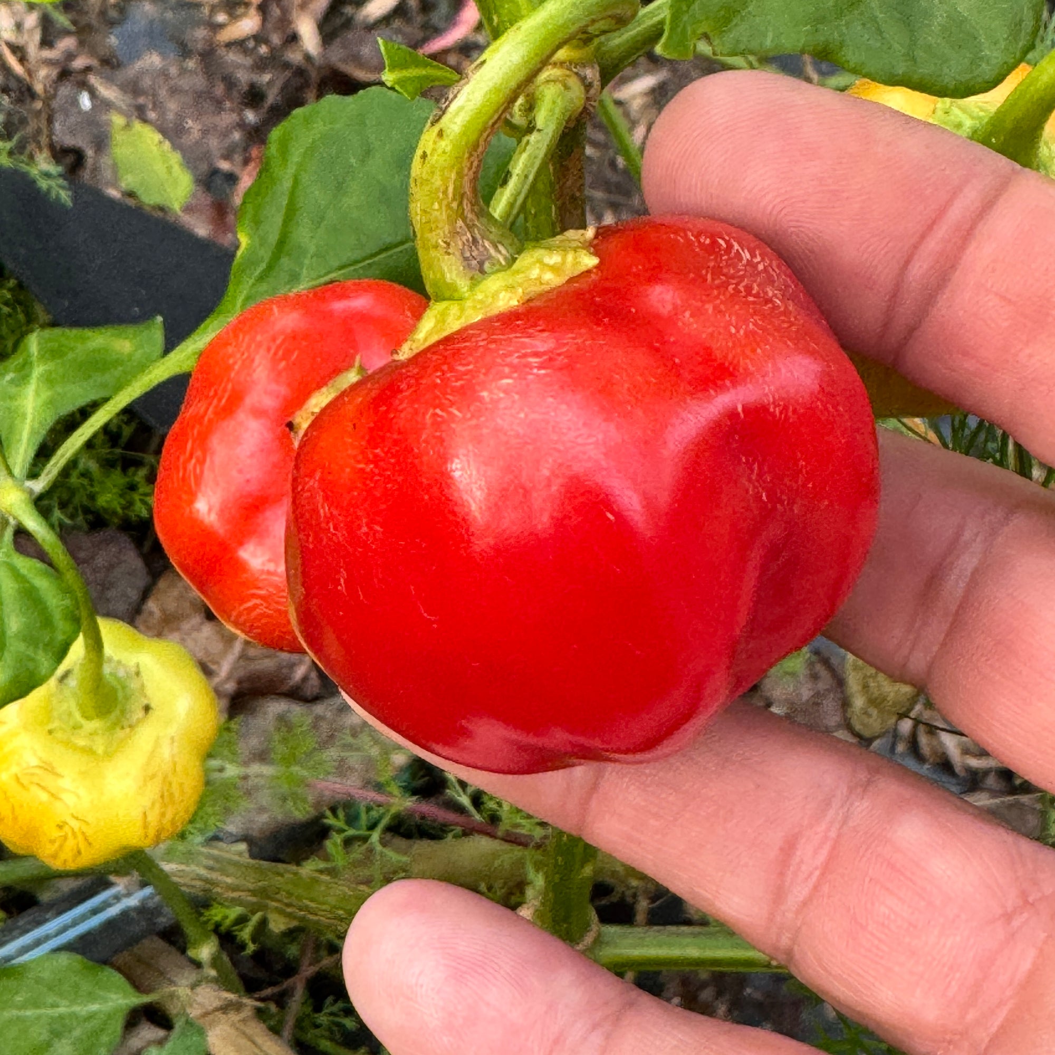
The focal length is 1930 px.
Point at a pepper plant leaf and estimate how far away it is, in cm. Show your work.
Position in the image: (334, 201)
Opposite edges: (192, 334), (429, 113)
Apparent size = √((429 − 192)² + (334 − 113)²) = 324 px
True size ≈ 3.8 cm
Depth = focal length × true size / apparent size = 1930 × 3.8 / 324 = 22.6 cm
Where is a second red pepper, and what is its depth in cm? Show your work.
Position in the image: (258, 441)
Opposite edges: (198, 590), (334, 283)
Apparent size = √((334 − 198)² + (590 − 283)²) = 336 px
True size ≈ 3.6 cm
Depth = focal length × true size / apparent size = 1930 × 3.6 / 336 = 20.7 cm
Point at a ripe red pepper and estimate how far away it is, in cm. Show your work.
Position in the image: (586, 508)
Opposite edges: (325, 669), (840, 352)
Apparent size = √((840 − 325)² + (669 − 352)²) = 605 px
True size ≈ 5.6 cm
Depth = focal length × true size / apparent size = 1930 × 5.6 / 605 = 17.9 cm
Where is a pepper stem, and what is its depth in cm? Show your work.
Position in the image: (539, 140)
Opposite edges: (499, 222), (571, 70)
Apparent size = √((571 − 499)² + (222 − 70)²) = 168 px
True size ≈ 1.6 cm
Depth = focal length × true size / apparent size = 1930 × 1.6 / 168 = 18.4 cm
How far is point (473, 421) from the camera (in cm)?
17.4
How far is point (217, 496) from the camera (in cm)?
20.9
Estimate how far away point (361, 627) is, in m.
0.183
